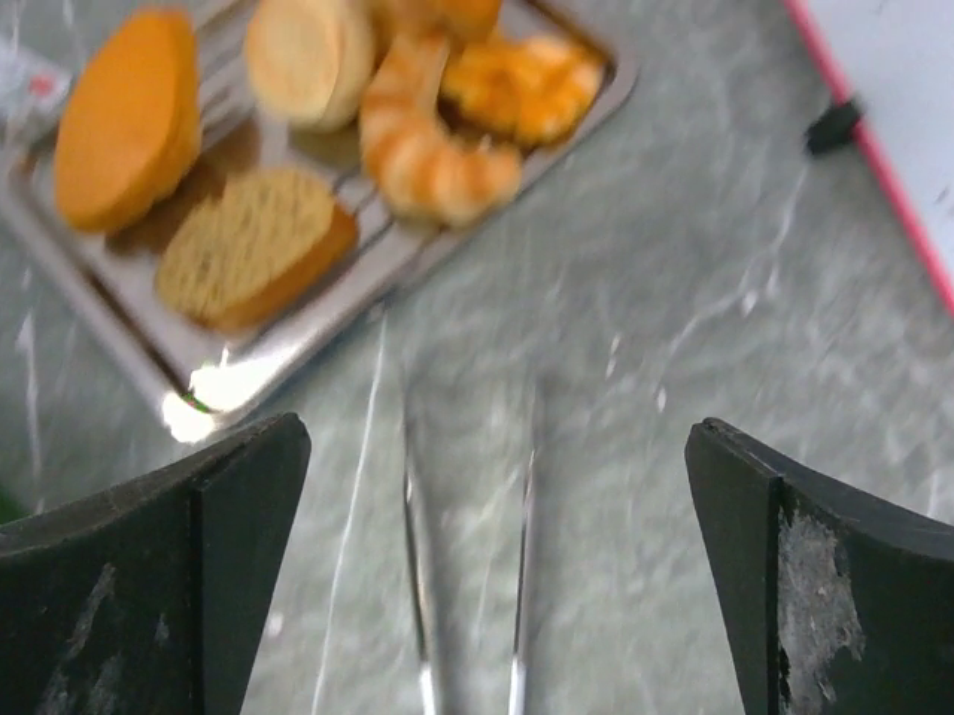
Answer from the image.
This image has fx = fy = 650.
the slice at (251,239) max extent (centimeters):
10.7
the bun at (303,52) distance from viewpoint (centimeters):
35.4
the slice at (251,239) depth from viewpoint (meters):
0.359
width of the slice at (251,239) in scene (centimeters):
7.6
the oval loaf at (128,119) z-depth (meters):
0.358
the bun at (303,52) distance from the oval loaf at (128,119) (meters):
0.105
